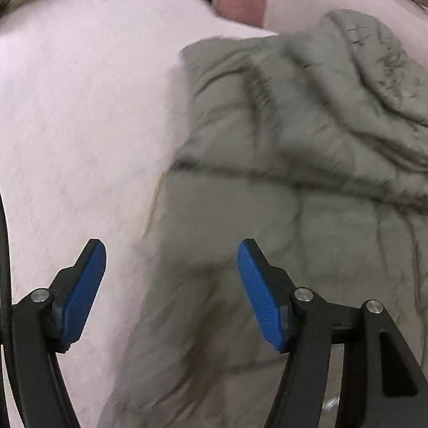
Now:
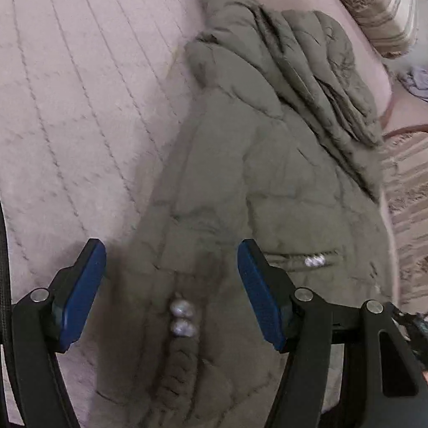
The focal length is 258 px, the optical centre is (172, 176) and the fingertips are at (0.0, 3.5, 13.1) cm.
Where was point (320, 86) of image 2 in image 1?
[357, 142]
